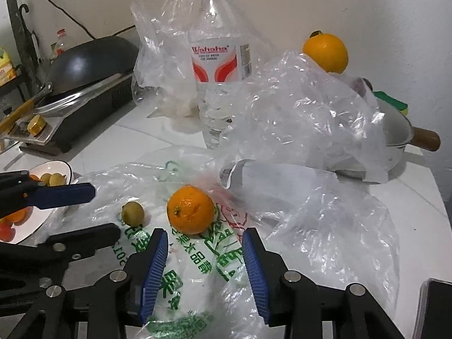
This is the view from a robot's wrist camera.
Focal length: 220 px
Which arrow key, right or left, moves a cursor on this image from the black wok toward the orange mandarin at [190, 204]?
right
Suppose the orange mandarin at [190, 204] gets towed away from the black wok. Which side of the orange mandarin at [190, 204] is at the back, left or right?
left
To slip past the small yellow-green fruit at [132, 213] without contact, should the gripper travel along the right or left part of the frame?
right
